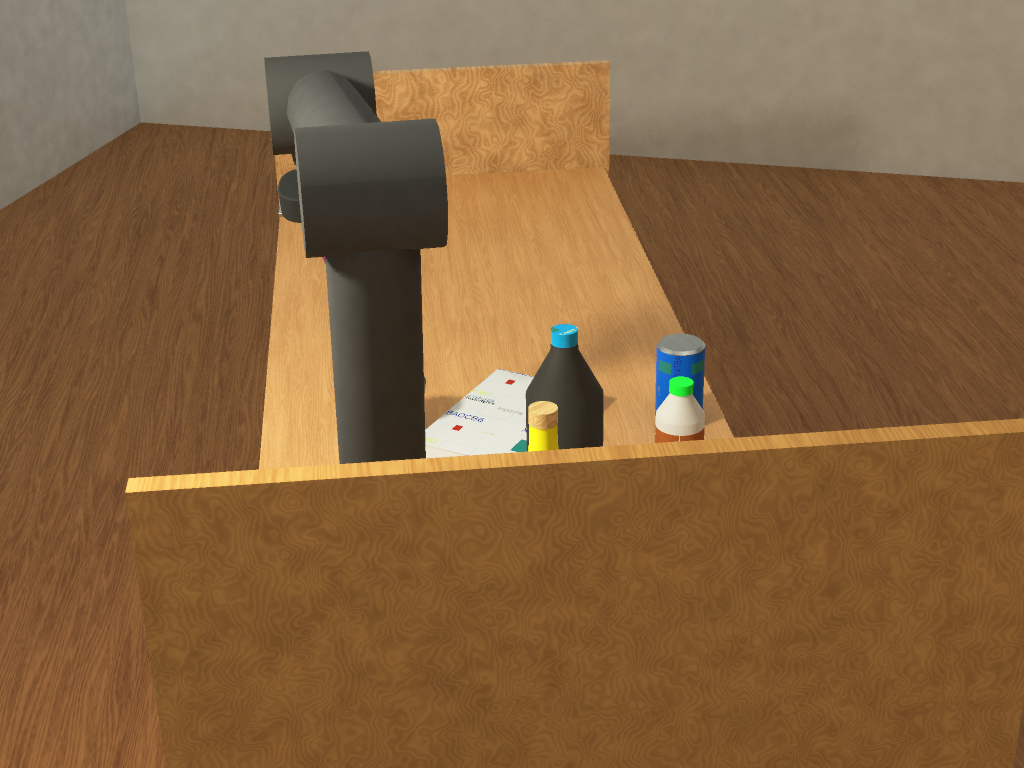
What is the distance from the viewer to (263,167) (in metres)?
5.297

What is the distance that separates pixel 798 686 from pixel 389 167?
517mm

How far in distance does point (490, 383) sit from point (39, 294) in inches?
96.73

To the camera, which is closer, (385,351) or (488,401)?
(385,351)

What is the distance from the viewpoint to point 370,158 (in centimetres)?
125.5

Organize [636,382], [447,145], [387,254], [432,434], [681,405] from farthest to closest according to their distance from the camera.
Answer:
1. [447,145]
2. [636,382]
3. [432,434]
4. [681,405]
5. [387,254]

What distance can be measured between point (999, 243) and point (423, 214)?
3.618 metres

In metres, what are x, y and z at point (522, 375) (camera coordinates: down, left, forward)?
(-0.012, -0.015, 2.291)

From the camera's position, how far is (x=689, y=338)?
7.097 feet

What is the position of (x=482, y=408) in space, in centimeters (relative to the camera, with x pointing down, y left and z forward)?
(3.4, 4.1, 220.0)

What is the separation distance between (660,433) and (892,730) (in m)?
0.790

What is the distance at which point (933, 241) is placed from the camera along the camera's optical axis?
15.030 ft

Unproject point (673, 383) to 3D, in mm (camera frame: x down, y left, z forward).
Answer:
(-1, -203, 1979)

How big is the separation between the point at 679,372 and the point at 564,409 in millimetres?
434

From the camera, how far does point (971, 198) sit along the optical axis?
4897mm

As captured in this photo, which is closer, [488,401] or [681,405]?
[681,405]

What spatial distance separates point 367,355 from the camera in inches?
53.52

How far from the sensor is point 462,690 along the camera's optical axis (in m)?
1.184

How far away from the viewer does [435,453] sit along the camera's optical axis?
2.111 meters

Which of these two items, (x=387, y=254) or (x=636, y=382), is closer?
(x=387, y=254)

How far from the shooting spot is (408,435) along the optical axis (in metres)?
1.427

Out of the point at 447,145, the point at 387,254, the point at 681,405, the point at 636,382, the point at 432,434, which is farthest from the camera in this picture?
the point at 447,145

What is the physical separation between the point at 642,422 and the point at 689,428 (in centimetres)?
23.0
